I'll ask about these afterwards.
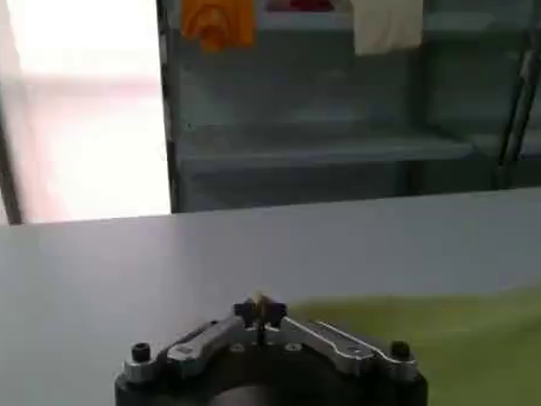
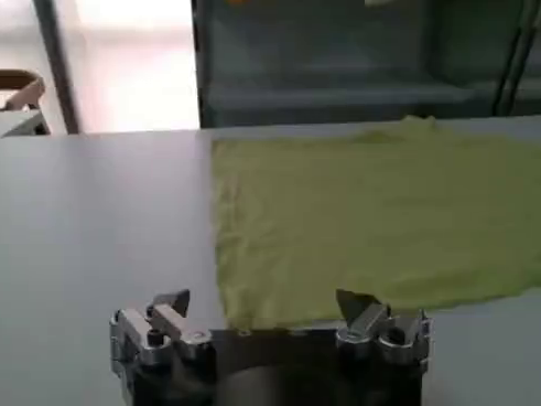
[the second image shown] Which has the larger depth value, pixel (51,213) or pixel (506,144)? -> It would be pixel (506,144).
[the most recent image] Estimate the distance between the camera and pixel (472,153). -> I'd say 579 millimetres.
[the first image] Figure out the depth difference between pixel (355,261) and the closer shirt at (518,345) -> Around 120 millimetres, I think.
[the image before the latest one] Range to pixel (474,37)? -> It's 1275 millimetres away.
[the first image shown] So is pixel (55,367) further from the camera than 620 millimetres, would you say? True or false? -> False.
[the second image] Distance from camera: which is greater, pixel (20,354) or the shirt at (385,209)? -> The shirt at (385,209) is further away.
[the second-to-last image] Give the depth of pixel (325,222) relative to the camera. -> Looks like 533 millimetres.
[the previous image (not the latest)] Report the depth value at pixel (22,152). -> Looks like 1472 millimetres.
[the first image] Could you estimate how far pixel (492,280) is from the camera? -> It's 410 millimetres away.
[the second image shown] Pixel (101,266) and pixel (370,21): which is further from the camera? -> Pixel (370,21) is the more distant one.
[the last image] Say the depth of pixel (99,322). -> Approximately 265 millimetres.
